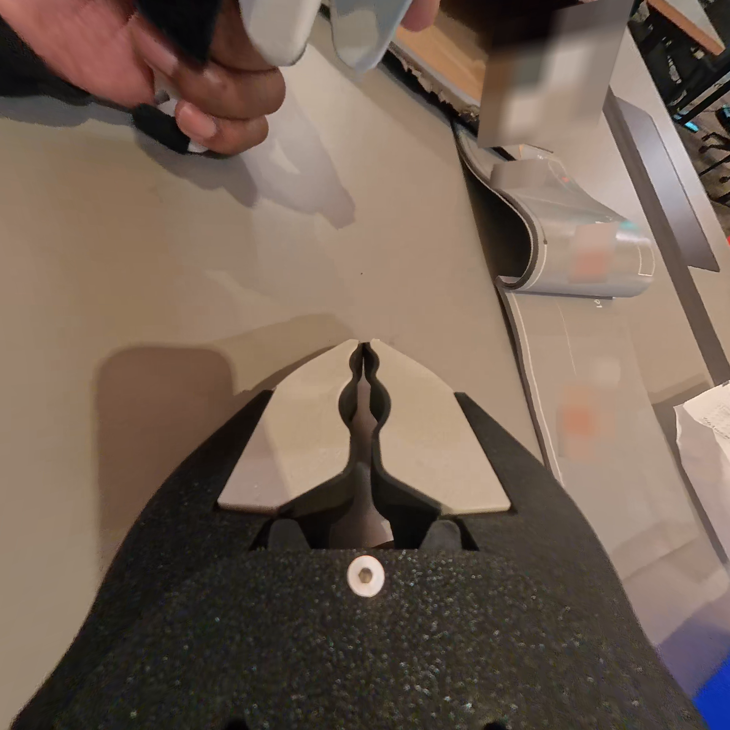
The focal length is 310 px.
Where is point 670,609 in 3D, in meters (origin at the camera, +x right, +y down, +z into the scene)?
(0.190, 0.152, 0.190)

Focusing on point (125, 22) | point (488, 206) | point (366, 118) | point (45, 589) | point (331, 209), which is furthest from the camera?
point (488, 206)

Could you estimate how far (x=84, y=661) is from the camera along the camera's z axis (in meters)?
0.04

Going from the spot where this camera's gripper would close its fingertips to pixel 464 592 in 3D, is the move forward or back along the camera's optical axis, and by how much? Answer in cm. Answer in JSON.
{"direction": "back", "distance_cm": 9.6}

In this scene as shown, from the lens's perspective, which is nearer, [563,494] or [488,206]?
[563,494]

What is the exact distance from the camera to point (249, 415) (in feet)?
0.28

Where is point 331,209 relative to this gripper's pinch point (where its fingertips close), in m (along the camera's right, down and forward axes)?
(-0.020, -0.082, 0.037)

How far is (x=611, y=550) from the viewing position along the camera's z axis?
185mm

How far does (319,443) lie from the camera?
7.8 cm

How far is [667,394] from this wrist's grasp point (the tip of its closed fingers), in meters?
0.28

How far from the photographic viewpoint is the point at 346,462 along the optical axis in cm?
7.3

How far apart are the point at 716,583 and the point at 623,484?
3.98 inches

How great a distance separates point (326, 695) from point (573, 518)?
5.4 centimetres

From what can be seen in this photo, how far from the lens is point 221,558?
5.5cm

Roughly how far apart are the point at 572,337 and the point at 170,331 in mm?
252

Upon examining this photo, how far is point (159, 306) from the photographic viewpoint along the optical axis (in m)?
0.13

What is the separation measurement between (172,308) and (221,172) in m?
0.08

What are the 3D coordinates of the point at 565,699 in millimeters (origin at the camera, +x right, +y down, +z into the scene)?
(25, 42, 39)

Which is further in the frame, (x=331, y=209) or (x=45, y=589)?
(x=331, y=209)

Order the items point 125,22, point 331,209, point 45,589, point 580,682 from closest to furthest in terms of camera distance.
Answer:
point 580,682
point 45,589
point 125,22
point 331,209

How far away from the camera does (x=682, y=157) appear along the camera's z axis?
439mm

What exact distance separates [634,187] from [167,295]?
1.576 feet

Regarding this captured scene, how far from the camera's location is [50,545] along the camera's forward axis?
0.326ft

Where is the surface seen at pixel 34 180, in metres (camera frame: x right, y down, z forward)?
(-0.138, -0.077, 0.128)

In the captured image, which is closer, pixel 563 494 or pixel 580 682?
pixel 580 682

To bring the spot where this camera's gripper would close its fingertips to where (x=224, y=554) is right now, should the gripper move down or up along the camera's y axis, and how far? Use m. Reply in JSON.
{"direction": "down", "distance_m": 0.044}

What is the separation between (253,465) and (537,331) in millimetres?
205
